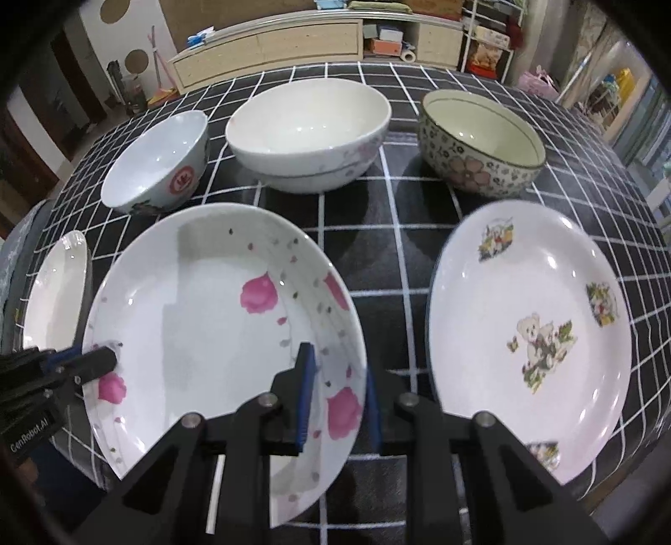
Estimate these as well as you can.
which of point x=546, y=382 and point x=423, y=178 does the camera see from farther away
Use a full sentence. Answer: As for point x=546, y=382 and point x=423, y=178, the farther away is point x=423, y=178.
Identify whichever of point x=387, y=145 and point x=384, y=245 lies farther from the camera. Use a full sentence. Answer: Comparing point x=384, y=245 and point x=387, y=145, the more distant object is point x=387, y=145.
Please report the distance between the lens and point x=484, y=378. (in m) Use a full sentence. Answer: Seen from the camera, point x=484, y=378 lies at a depth of 0.121 m.
